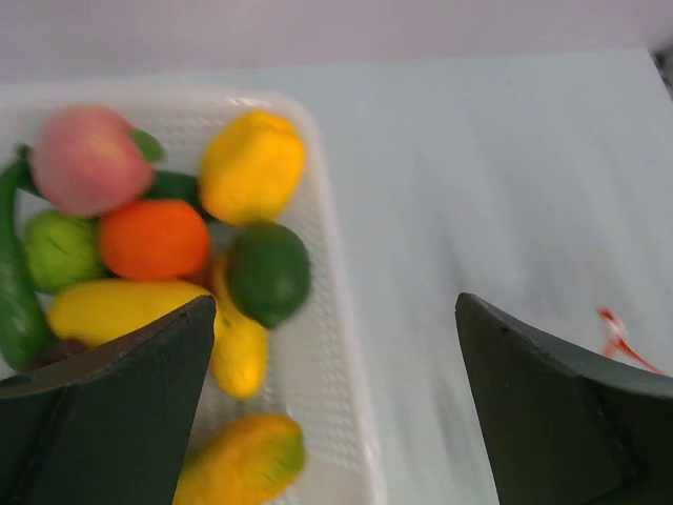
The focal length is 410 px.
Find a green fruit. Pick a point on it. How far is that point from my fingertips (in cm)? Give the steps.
Where the fingertips would meet: at (334, 304), depth ≈ 14.9 cm
Green fruit: at (268, 271), depth ≈ 28.9 cm
Forward = object depth - fingertip depth = 28.9 - 14.9 = 14.0 cm
Right of the fingertips ≈ -4.8 cm
Down from the fingertips ≈ -0.6 cm
Total distance = sqrt(forward^2 + right^2 + down^2) = sqrt(14.0^2 + (-4.8)^2 + (-0.6)^2) = 14.8 cm
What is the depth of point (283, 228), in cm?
31.1
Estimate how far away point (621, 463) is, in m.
0.064
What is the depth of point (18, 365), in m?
0.260
